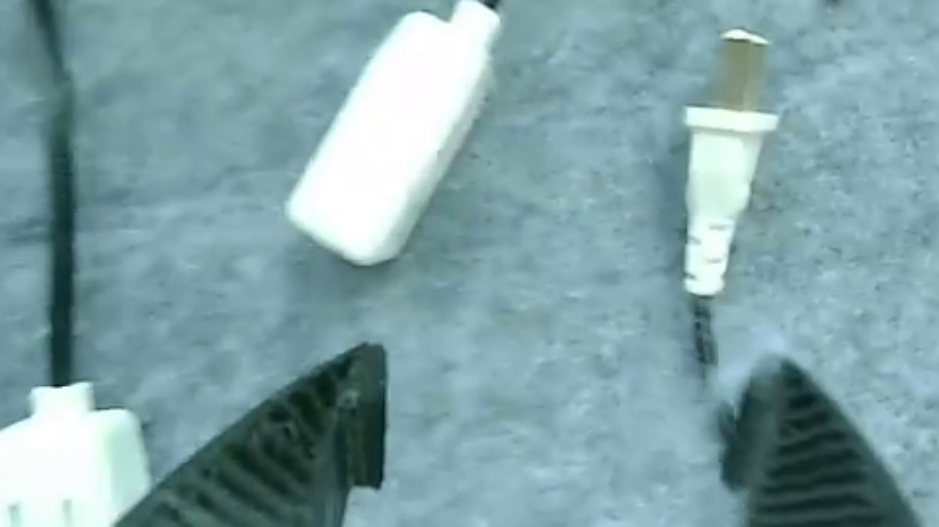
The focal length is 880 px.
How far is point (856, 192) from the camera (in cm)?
19.2
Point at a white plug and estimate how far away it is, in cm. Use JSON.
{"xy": [379, 164], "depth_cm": 17.8}
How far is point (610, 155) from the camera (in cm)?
20.1
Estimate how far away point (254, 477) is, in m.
0.10
